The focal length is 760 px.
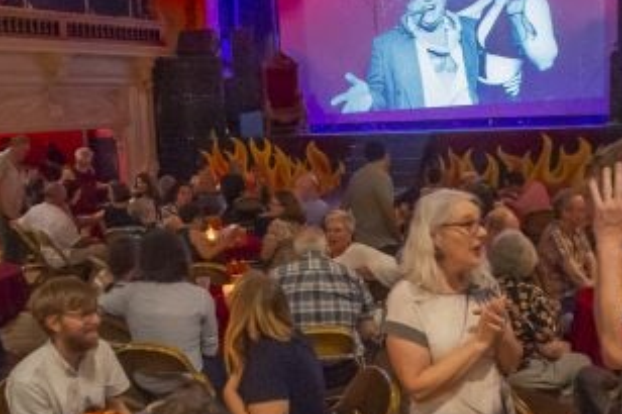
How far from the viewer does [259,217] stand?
7.18 metres

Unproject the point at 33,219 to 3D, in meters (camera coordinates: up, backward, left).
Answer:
(-0.11, -6.70, 2.45)

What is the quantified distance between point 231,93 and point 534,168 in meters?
6.69

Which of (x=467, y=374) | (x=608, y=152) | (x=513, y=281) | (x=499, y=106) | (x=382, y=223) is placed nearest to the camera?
(x=608, y=152)

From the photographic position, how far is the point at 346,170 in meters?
12.7

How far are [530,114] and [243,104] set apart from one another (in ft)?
17.4

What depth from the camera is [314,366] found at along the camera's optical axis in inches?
103

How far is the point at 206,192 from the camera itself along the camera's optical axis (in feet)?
27.1

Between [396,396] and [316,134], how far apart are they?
35.5 ft

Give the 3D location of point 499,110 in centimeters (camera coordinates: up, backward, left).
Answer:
(167, -1314, -326)

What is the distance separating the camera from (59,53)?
11472mm

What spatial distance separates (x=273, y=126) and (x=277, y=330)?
1150 centimetres

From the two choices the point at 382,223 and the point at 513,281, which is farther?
the point at 382,223

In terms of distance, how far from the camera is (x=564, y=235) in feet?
15.8

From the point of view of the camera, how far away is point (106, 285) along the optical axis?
5.08m

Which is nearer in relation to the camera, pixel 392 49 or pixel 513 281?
pixel 513 281

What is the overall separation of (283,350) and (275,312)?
0.43 feet

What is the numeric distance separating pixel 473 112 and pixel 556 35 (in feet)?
6.02

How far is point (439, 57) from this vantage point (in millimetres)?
13290

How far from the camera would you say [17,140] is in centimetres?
795

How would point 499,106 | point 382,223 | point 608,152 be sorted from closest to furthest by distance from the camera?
point 608,152 → point 382,223 → point 499,106

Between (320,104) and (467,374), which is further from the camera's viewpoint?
(320,104)

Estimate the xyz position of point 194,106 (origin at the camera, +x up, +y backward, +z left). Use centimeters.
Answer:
(180, -1357, 207)
